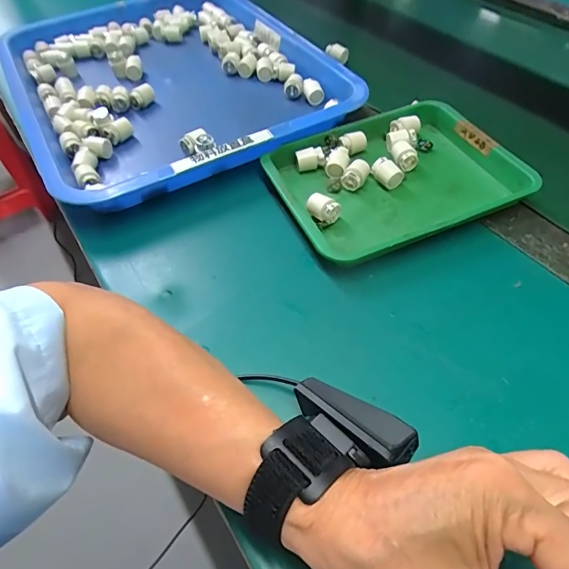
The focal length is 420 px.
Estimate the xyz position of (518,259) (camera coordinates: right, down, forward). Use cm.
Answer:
(19.5, -2.1, 35.1)

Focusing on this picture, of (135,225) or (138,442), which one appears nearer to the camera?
(138,442)

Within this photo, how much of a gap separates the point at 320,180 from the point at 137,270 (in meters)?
0.197

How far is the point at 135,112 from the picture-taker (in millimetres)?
495

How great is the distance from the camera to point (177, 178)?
0.386 metres

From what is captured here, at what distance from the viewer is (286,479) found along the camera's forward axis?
0.184 meters

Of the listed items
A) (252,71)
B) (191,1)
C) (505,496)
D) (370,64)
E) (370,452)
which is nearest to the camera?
(505,496)

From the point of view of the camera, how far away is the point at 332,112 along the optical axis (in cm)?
43.3

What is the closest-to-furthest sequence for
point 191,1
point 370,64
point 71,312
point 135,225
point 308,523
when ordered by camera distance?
1. point 308,523
2. point 71,312
3. point 135,225
4. point 191,1
5. point 370,64

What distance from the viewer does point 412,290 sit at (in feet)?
1.099

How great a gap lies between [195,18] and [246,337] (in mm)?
543

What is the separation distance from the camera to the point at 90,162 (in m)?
0.422

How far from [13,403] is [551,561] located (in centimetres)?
22.7

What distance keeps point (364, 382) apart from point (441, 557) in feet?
0.479

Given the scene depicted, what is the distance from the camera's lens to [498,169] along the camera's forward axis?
1.333 ft

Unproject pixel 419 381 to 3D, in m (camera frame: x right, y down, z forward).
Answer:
(0.093, 0.067, 0.290)

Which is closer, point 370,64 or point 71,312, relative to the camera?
point 71,312

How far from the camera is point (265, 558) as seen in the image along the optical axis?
229 mm

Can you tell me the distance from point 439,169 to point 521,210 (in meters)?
0.086

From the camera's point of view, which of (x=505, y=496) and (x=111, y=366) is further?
(x=111, y=366)

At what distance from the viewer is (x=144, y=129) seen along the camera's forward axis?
1.619ft

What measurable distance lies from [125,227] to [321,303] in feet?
0.667

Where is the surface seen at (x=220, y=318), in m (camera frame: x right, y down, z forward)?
(-0.049, 0.026, 0.323)
